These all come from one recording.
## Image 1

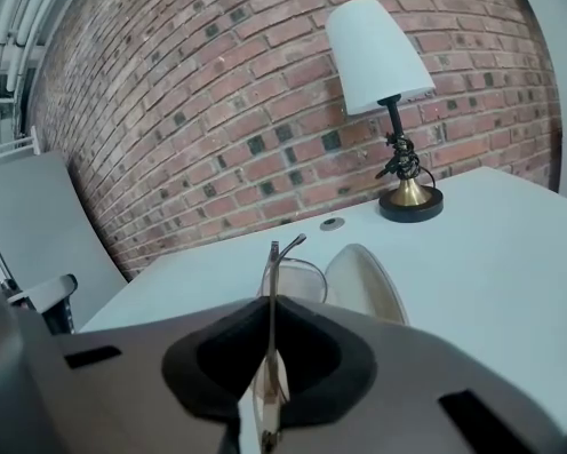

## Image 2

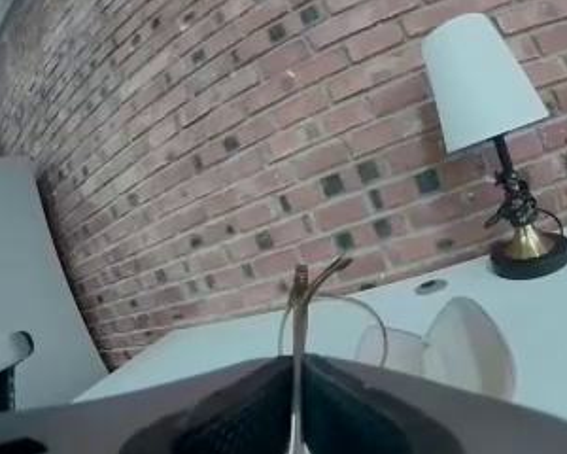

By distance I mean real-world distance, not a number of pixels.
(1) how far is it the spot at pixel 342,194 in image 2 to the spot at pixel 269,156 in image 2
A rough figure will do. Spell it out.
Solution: Eighteen centimetres
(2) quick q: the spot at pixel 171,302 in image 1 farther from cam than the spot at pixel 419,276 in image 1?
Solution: Yes
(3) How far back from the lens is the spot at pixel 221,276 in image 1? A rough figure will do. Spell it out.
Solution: Thirty-seven centimetres
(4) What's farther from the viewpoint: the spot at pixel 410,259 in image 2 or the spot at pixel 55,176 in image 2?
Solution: The spot at pixel 55,176 in image 2
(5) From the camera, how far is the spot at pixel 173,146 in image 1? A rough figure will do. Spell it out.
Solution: Forty-three centimetres
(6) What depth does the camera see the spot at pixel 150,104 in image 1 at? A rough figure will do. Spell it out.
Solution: Thirty-seven centimetres
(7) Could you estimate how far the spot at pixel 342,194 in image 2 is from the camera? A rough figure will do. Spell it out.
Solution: Fifty-six centimetres
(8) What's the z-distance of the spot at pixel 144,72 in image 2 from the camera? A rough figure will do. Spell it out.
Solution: Sixty-eight centimetres
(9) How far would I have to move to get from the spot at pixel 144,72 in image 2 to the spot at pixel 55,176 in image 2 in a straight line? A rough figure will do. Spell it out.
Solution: Fifty-seven centimetres
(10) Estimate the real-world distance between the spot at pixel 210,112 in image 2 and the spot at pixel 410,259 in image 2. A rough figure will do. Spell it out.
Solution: Fifty-five centimetres
